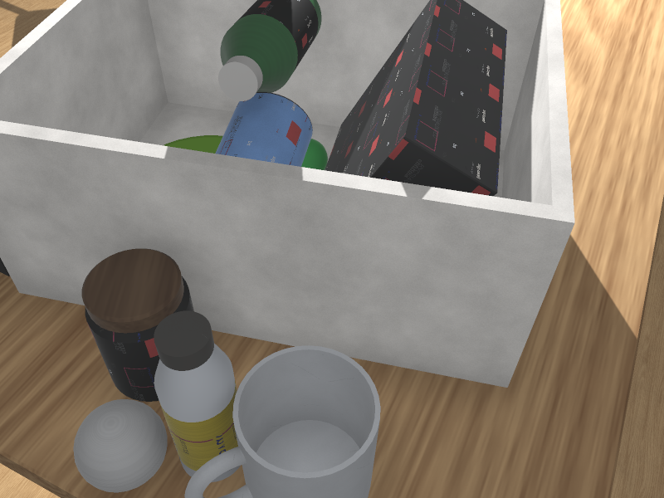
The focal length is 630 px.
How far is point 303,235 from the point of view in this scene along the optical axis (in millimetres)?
399

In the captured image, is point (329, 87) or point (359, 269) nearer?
point (359, 269)

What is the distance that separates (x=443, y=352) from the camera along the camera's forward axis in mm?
454

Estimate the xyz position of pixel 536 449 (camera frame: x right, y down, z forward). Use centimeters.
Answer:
(14.1, 13.8, 43.5)

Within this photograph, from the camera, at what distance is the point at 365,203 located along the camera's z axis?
0.37m

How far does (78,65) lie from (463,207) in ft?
1.19

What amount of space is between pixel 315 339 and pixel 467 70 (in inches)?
8.99

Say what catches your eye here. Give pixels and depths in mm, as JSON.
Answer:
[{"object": "bottle", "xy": [266, 46], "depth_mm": 471}, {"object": "jar", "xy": [133, 314], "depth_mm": 388}, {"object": "ball", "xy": [120, 446], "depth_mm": 376}]

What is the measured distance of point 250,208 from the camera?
1.289 feet

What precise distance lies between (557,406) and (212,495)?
9.88 inches

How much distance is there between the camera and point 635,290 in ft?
1.76

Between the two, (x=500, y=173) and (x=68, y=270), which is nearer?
(x=68, y=270)

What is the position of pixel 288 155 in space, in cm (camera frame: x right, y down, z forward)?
(-3.3, -7.1, 47.7)

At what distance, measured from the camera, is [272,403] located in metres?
0.41

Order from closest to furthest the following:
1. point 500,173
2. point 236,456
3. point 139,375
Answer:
point 236,456, point 139,375, point 500,173

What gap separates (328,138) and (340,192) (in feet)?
1.04

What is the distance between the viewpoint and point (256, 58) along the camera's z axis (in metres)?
0.47

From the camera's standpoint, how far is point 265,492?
35.6 cm
